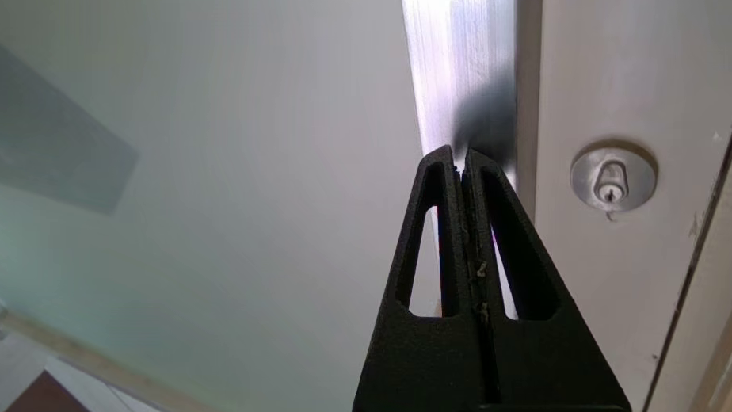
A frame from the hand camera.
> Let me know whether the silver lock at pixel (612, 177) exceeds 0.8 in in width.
yep
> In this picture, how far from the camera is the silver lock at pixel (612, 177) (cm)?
30.0
